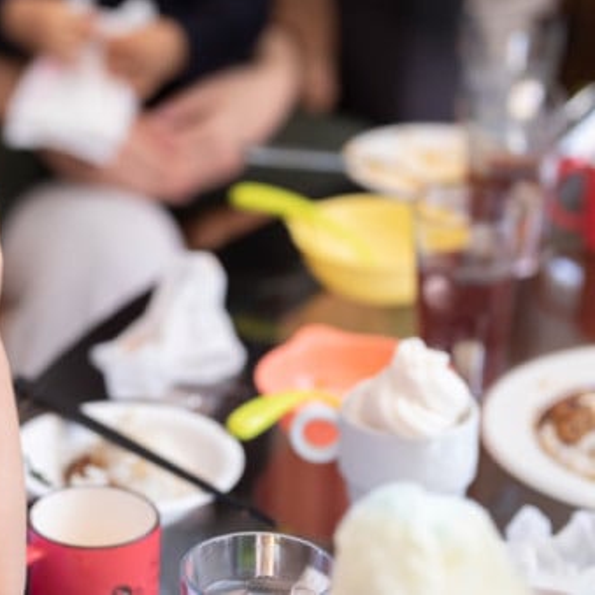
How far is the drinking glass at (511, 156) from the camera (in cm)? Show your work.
Edge pixels: (522, 23), (517, 276)
Actual size ≈ 20.5 cm
Size in pixels = √((522 - 517)² + (276 - 23)²) = 253 px
Focal length ≈ 2610 px
Distance from the camera = focal length · actual size / size in pixels = 2610 · 20.5 / 253 = 211.5 cm
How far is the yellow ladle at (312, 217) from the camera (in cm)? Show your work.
Edge pixels: (227, 196), (372, 255)
Actual size ≈ 11.9 cm
Size in pixels = √((372 - 227)² + (255 - 196)²) = 157 px
Distance from the camera = focal length · actual size / size in pixels = 2610 · 11.9 / 157 = 197.8 cm
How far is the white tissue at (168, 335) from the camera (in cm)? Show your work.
Edge pixels: (90, 356), (231, 319)
Actual size ≈ 10.2 cm
Size in pixels = √((231 - 90)² + (356 - 319)²) = 146 px
Distance from the camera = focal length · actual size / size in pixels = 2610 · 10.2 / 146 = 182.3 cm
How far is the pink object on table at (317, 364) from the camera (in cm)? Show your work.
Edge pixels: (261, 358), (389, 362)
Actual size ≈ 8.8 cm
Size in pixels = √((389 - 261)² + (362 - 358)²) = 128 px
Distance from the camera = focal length · actual size / size in pixels = 2610 · 8.8 / 128 = 179.4 cm
